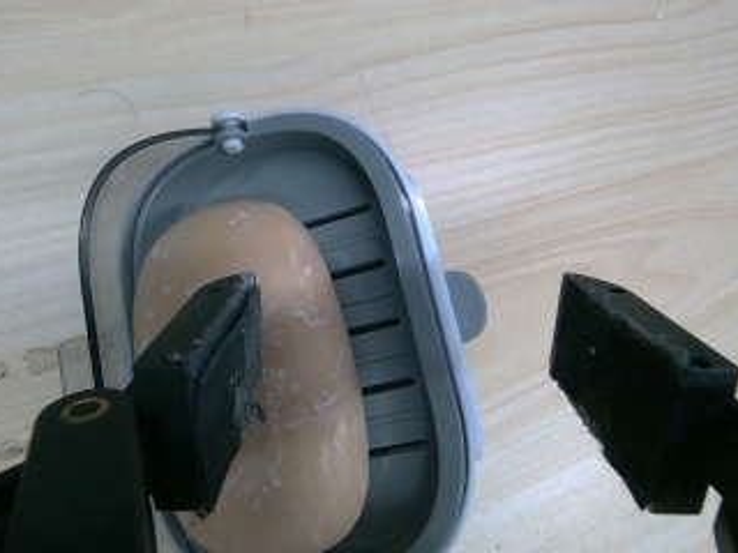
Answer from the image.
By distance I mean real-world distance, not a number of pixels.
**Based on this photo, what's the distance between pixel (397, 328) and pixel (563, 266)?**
about 11.0 centimeters

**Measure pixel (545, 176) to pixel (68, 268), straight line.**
about 19.1 centimeters

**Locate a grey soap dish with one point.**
(400, 266)

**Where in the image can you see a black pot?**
not in the image

